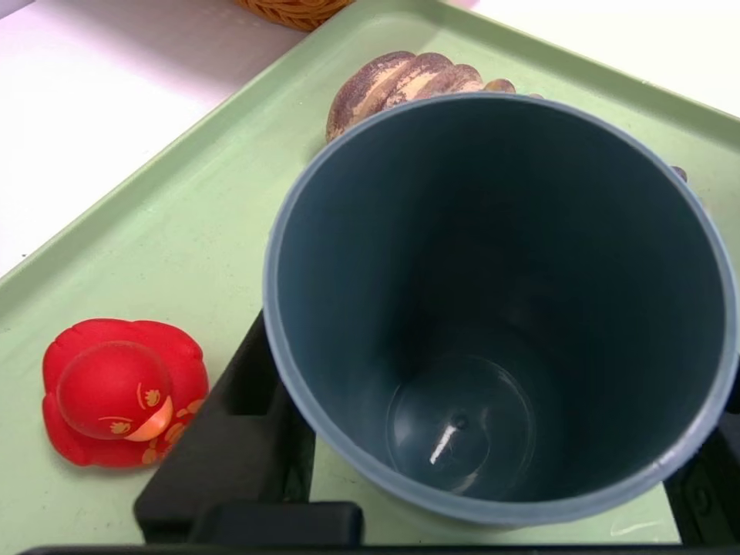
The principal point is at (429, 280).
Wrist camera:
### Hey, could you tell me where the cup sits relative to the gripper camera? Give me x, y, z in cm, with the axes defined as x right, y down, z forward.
(2.1, 0.8, 14.9)

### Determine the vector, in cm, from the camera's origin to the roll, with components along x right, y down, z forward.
(-1.1, -7.7, 18.8)

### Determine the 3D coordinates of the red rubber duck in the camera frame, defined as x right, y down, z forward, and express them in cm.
(-8.1, 2.9, 12.8)

